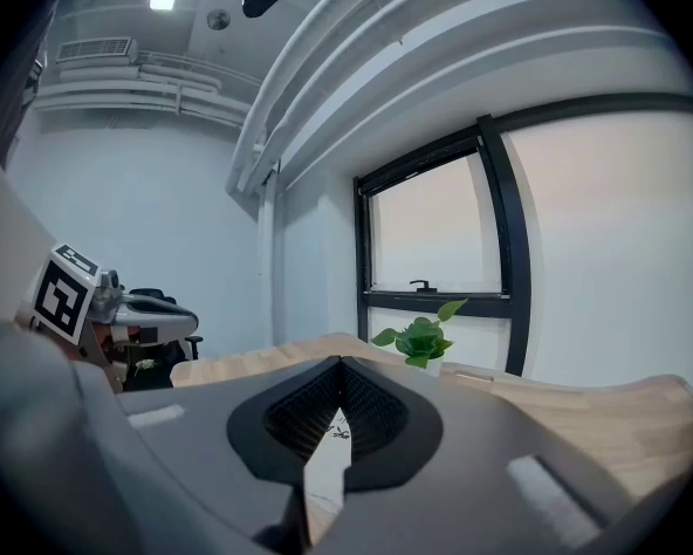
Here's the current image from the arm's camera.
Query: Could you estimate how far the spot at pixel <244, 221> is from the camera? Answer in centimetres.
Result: approximately 152.9 cm
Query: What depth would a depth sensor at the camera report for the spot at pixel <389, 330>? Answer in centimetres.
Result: approximately 44.8 cm
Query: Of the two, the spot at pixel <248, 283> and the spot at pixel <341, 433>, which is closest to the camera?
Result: the spot at pixel <341, 433>
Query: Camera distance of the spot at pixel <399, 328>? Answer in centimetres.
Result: approximately 100.7 cm
